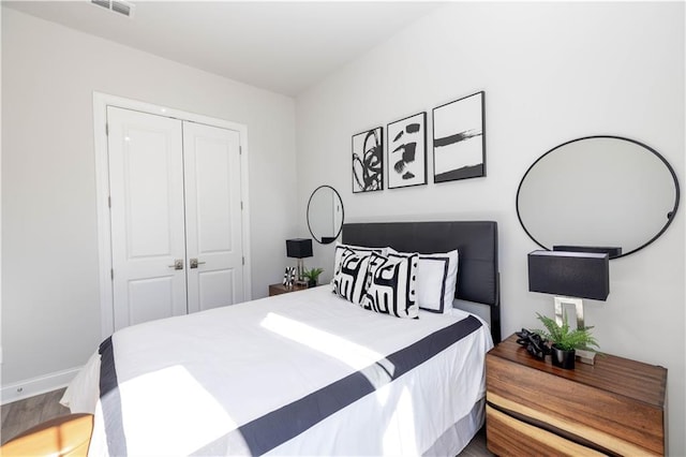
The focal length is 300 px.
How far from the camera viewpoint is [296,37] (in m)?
2.66

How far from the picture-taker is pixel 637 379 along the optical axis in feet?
4.34

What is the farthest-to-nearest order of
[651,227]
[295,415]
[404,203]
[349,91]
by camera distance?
[349,91]
[404,203]
[651,227]
[295,415]

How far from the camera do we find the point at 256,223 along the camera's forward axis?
11.9 feet

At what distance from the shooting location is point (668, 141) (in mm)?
1469

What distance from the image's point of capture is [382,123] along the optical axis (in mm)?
2818

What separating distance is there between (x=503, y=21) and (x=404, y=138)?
3.28ft

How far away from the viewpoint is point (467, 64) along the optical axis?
2.20m

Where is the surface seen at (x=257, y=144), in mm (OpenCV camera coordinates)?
(-1029, -1016, 3643)

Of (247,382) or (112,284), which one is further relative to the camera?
(112,284)

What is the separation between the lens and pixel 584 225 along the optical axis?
1.72m

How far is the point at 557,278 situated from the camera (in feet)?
4.76

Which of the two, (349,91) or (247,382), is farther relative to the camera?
(349,91)

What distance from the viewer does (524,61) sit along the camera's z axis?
1.93 m

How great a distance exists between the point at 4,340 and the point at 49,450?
238 cm

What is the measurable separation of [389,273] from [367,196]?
1.16 m

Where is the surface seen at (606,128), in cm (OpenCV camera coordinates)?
(143, -54, 164)

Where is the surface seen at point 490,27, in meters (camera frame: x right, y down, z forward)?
(1.02, -1.39, 2.08)

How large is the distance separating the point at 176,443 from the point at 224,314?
1.18m

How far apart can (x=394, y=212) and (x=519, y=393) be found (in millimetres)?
1622

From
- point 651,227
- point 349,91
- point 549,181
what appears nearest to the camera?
point 651,227

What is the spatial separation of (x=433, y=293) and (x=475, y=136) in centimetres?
114

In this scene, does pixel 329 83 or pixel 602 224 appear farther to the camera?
pixel 329 83
